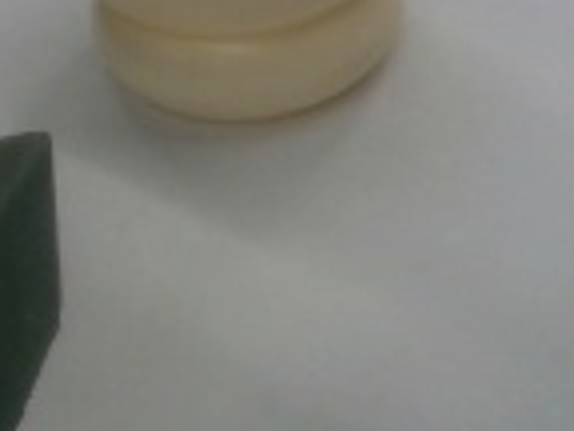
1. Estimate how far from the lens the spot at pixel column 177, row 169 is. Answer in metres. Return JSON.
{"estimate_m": 0.261}
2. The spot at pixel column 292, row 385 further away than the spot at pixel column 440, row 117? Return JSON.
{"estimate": false}
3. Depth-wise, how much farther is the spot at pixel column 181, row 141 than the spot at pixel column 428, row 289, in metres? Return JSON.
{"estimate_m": 0.043}
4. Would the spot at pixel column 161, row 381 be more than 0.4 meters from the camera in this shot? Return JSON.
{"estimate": false}
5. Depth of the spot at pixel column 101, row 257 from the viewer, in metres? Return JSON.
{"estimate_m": 0.241}
